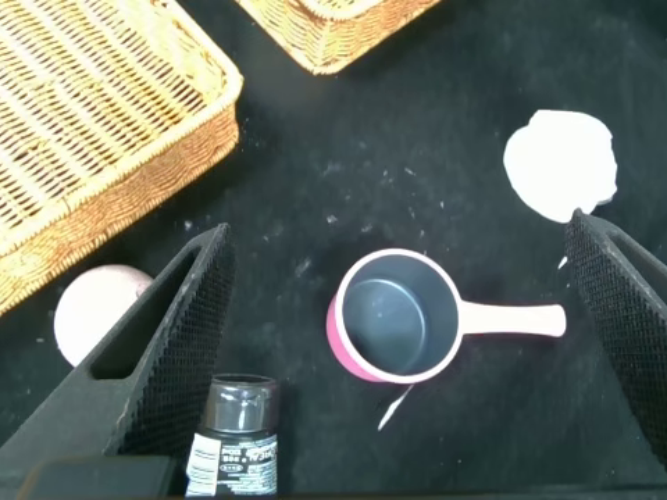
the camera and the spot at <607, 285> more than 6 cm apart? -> Yep
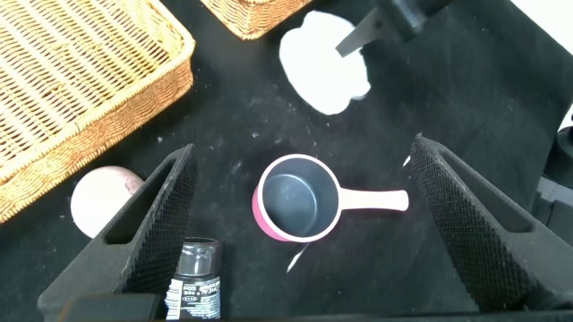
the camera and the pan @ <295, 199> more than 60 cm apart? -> Nope
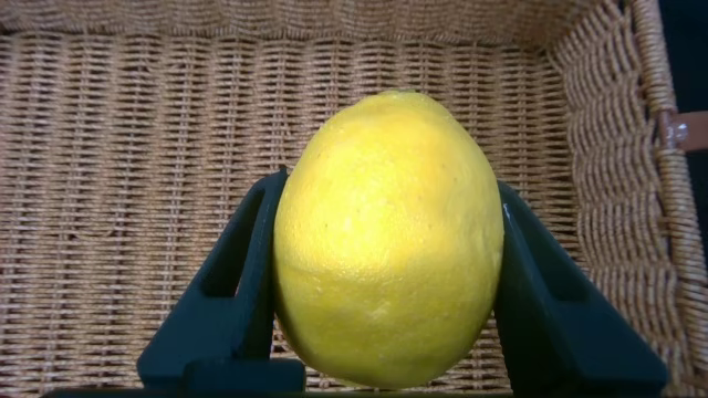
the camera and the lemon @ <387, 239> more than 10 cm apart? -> Nope
